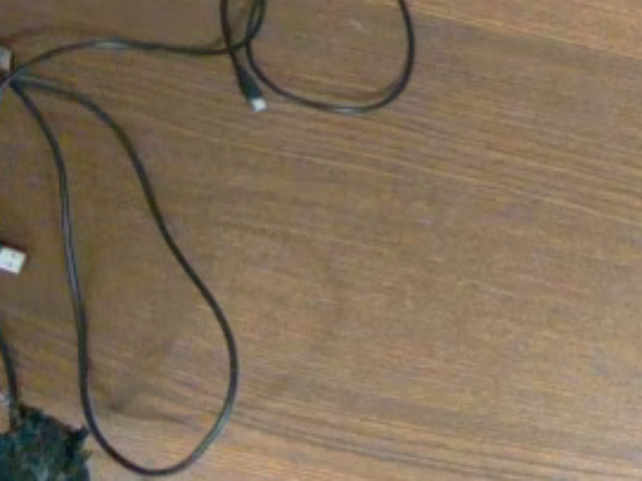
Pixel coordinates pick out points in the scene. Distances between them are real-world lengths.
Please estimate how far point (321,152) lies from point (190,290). 11.2 cm.
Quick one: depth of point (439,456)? 44.3 cm.
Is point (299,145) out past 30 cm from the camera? Yep.
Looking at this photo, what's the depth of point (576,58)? 45.5 cm.
